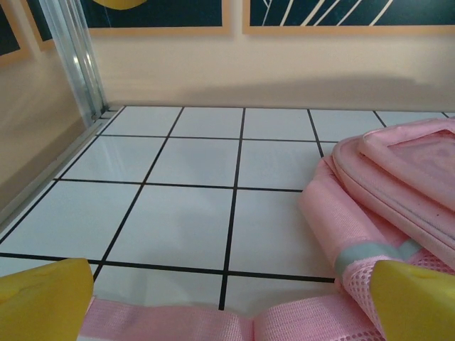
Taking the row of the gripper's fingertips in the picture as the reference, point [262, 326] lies below it.
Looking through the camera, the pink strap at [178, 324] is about 0.179 m away.
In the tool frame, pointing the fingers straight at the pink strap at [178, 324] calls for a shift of 0.032 m left and 0.095 m down.
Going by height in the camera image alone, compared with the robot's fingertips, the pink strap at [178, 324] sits lower.
